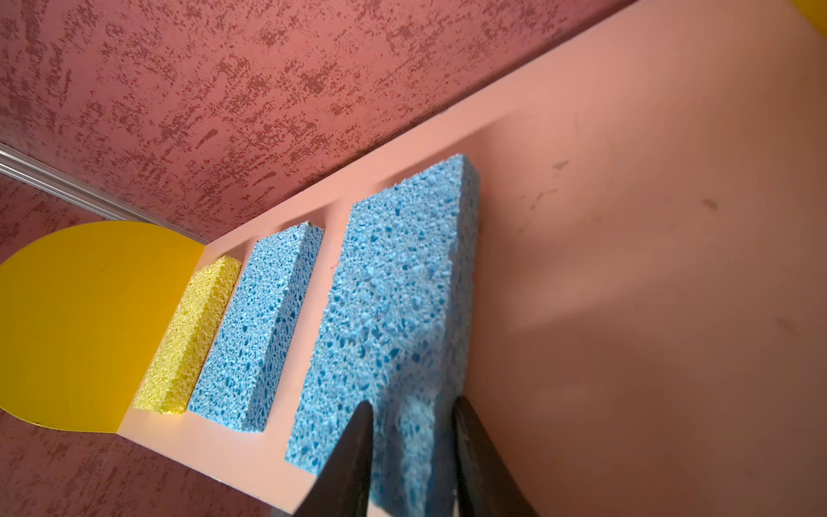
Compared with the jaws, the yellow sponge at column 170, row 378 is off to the left.
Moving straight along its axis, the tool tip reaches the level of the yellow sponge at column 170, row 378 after 9.8 cm.
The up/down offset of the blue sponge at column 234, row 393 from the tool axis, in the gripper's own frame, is 5.4 cm down.
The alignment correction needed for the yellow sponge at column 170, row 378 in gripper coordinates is 18.0 cm left and 9.4 cm down.
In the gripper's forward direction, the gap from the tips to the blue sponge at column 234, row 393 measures 5.3 cm.
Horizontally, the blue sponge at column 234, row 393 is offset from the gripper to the left.
